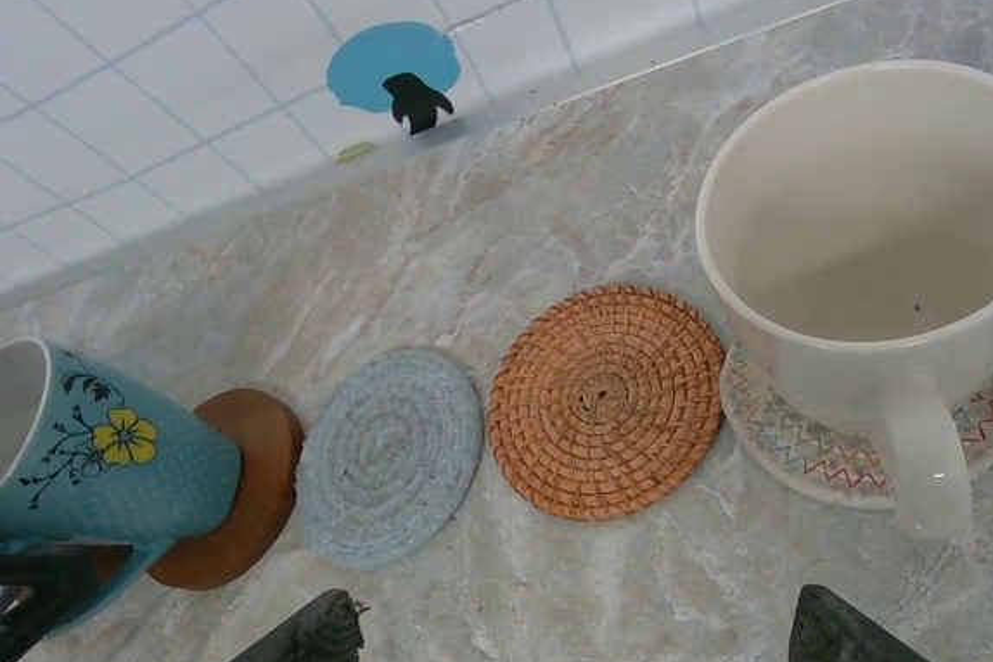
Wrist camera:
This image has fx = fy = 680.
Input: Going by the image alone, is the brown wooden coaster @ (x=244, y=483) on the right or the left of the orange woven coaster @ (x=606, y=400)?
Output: left
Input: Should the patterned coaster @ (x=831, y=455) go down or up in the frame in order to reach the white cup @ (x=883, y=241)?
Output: up
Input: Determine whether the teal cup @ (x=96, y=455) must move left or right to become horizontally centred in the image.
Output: right
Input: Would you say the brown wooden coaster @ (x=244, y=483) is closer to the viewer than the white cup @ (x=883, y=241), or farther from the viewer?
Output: farther
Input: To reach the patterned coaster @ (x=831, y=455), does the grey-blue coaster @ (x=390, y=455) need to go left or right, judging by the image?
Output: right
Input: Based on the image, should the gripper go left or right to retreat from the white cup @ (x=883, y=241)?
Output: left
